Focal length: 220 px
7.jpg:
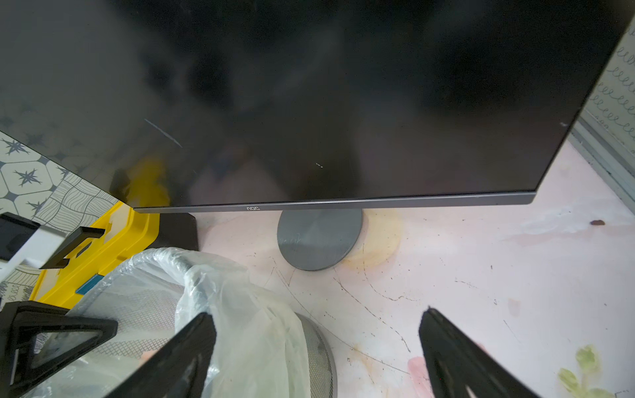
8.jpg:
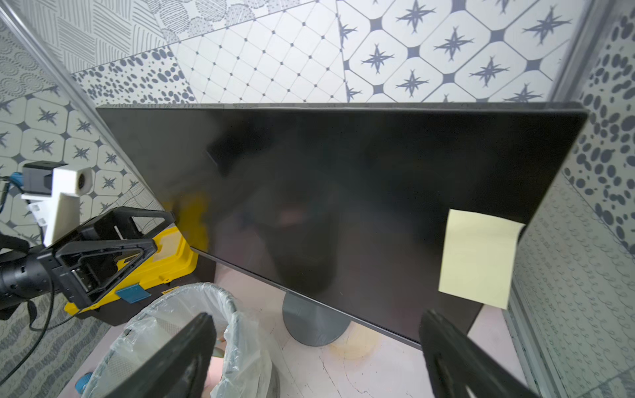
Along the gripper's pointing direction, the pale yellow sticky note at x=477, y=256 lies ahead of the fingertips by 9.2 centimetres.
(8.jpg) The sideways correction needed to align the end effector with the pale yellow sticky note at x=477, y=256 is 14.4 centimetres right.
